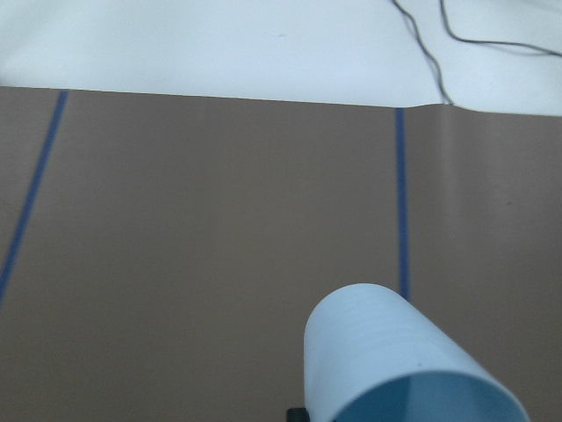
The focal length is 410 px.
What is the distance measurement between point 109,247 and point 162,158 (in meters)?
0.110

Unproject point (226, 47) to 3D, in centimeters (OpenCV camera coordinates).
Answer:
(-8.8, -26.5, 65.0)

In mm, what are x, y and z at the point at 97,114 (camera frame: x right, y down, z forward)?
(-199, -106, 440)

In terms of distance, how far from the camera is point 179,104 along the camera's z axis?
1.545ft

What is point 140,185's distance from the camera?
1.396 feet

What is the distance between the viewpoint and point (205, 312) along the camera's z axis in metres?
0.397

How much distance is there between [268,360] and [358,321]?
0.250 metres

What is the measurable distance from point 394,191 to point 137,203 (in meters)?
0.301

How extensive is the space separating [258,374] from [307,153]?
0.253m

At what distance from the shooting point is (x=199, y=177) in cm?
44.6

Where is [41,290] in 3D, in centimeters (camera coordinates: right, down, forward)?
(-21.6, 6.9, 36.7)

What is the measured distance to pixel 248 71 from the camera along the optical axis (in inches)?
25.35

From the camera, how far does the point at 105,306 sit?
37.6 cm

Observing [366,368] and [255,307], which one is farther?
[255,307]

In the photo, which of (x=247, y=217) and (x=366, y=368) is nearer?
(x=366, y=368)

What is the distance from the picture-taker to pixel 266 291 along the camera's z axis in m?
0.420

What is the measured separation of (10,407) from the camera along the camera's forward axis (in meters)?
0.329

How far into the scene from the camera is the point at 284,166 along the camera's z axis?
1.567 feet

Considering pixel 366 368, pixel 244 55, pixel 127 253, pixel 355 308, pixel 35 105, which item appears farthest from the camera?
pixel 244 55

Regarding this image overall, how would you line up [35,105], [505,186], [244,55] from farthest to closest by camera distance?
[244,55]
[505,186]
[35,105]

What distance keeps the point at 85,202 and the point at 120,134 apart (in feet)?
0.279

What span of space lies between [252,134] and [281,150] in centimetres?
3.9
